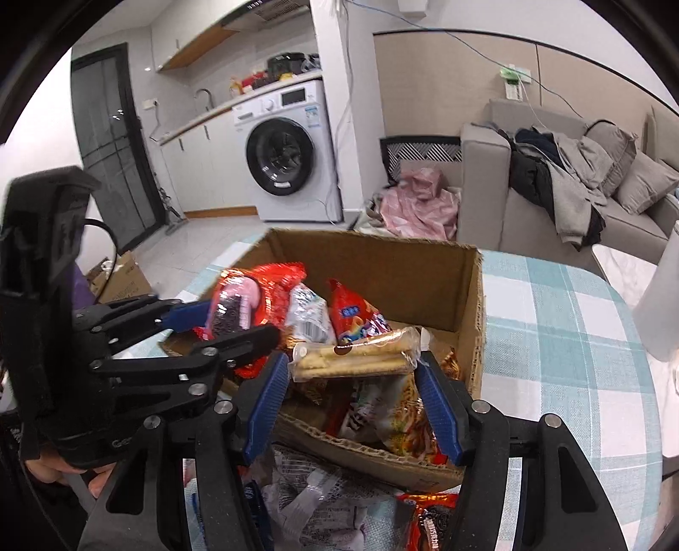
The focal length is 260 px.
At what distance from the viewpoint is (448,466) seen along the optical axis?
0.281ft

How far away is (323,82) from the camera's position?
140.3 cm

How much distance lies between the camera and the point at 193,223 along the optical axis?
242.8cm

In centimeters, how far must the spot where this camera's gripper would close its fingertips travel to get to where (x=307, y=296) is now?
10.3

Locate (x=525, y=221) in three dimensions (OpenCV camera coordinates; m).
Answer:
(0.946, -0.391, 1.151)

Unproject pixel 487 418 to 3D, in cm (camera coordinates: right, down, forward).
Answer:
(4.3, 4.0, 6.7)

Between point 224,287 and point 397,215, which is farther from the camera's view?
point 397,215

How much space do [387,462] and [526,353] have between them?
0.231 m

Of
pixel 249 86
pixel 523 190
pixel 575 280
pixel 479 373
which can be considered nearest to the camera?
pixel 479 373

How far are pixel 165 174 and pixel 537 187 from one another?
130.45 inches

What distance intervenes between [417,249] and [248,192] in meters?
2.354

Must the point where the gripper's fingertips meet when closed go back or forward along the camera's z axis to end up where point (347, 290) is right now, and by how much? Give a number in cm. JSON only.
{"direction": "forward", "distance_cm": 9.8}

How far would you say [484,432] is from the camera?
0.205 feet

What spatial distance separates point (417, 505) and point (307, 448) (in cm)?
9.0

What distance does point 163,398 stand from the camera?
8.1cm

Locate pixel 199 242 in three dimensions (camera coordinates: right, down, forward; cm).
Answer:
(-135.5, -45.9, 200.5)

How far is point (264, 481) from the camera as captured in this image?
15.5 cm

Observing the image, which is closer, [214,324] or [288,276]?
[214,324]

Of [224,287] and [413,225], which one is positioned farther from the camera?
[413,225]

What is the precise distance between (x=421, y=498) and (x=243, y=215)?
104.05 inches

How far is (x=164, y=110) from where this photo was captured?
1.789m

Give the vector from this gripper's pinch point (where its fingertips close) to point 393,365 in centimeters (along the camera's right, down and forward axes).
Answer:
(1.8, -0.4, -1.4)

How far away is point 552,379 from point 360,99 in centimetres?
210.6

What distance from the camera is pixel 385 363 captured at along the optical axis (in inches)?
4.59

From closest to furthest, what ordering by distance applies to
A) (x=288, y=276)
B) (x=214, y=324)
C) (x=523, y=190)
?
(x=214, y=324)
(x=288, y=276)
(x=523, y=190)

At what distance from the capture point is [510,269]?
1.141 feet

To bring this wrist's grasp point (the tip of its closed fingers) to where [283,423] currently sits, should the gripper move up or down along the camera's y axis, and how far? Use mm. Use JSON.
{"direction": "down", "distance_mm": 31}
